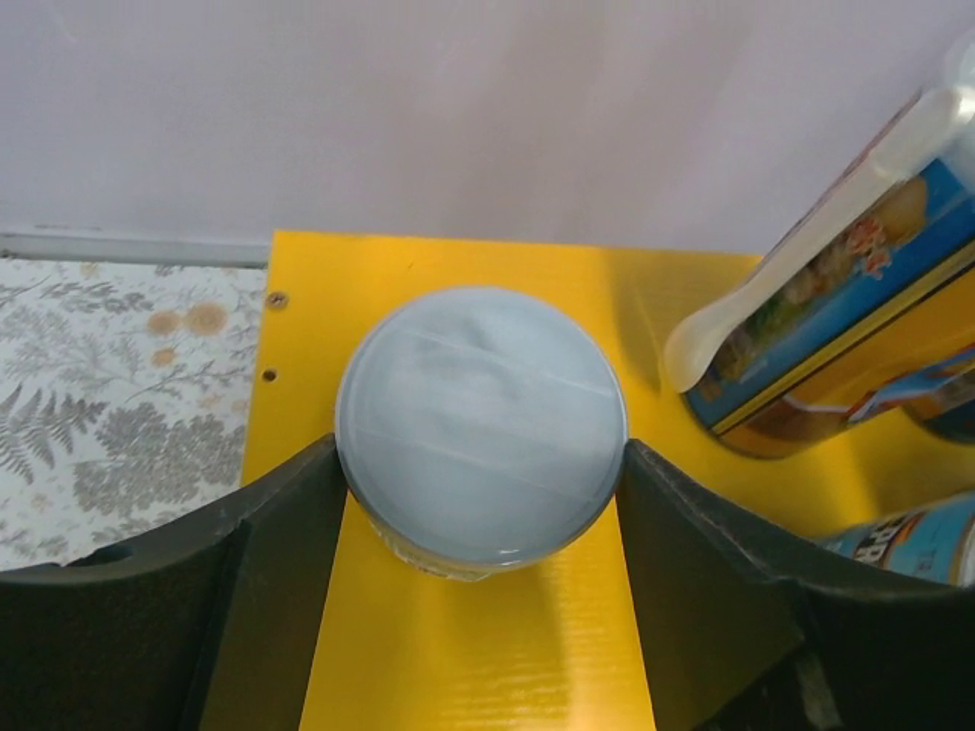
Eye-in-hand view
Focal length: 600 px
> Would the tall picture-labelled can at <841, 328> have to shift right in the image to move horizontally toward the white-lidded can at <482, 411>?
no
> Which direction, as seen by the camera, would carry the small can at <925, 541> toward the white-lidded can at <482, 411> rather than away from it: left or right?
left
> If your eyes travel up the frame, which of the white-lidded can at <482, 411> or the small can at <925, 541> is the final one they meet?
the white-lidded can
